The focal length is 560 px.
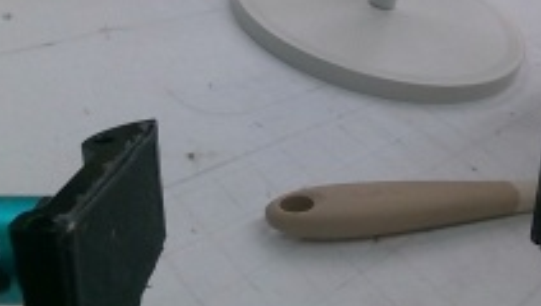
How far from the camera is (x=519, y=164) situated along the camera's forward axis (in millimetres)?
288

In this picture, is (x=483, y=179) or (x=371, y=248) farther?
(x=483, y=179)

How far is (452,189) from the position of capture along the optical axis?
0.24 m

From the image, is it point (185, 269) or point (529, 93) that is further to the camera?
point (529, 93)

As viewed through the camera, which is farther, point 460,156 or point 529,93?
point 529,93

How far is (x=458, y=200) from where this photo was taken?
239 mm

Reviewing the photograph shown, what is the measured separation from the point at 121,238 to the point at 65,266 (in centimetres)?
1.4

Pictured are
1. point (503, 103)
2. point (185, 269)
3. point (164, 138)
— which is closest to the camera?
point (185, 269)

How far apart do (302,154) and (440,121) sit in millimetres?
91

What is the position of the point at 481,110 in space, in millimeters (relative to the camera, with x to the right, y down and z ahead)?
(125, -25, 321)

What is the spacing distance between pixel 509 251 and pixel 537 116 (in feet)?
0.41

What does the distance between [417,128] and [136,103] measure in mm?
148

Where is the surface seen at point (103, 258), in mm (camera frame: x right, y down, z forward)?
(-23, 14, 77)

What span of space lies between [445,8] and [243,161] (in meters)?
0.23

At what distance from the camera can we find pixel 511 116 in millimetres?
324

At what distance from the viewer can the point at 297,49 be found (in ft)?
1.05

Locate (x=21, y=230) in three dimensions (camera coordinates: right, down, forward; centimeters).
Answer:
(-3.0, 0.9, 6.8)

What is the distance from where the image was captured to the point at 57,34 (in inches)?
12.40

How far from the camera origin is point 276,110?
290 millimetres

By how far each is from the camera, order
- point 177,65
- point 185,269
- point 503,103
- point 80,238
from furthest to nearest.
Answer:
1. point 503,103
2. point 177,65
3. point 185,269
4. point 80,238

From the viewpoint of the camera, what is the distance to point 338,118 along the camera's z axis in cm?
29.3

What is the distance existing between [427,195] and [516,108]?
0.14m

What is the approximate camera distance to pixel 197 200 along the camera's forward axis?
234 millimetres
